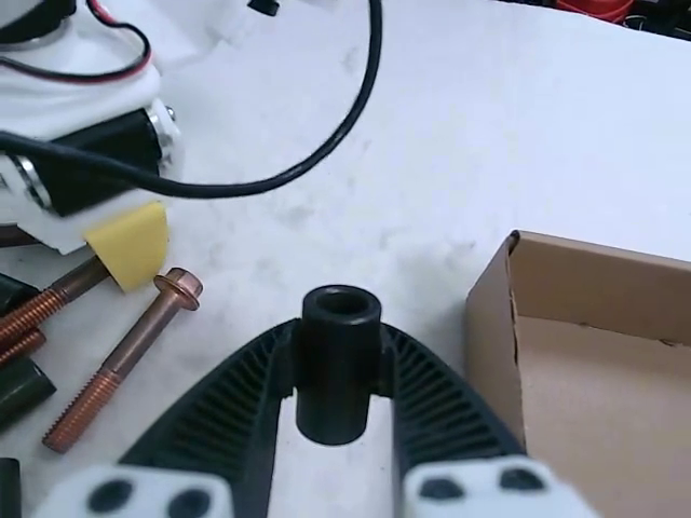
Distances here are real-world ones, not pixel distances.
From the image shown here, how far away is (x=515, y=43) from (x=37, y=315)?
34.6 cm

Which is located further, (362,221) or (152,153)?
(362,221)

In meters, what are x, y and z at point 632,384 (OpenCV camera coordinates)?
(0.120, 0.054, 0.212)

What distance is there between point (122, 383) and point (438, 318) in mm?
131

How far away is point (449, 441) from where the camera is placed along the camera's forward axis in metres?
0.088

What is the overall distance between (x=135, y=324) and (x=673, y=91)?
0.389 meters

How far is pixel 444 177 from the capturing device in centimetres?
26.6

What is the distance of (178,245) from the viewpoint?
21.9 cm

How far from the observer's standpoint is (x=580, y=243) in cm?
18.4

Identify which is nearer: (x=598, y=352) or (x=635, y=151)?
(x=598, y=352)

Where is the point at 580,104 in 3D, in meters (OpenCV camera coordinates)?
(0.150, -0.104, 0.326)

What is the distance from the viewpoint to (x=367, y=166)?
26.2 centimetres

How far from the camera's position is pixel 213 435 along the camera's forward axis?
0.289ft

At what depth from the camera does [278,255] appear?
22.4 cm

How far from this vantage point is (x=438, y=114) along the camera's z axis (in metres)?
0.295

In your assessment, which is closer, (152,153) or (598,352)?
(152,153)

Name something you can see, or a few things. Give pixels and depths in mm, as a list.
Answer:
- cardboard box (561, 275): 195 mm
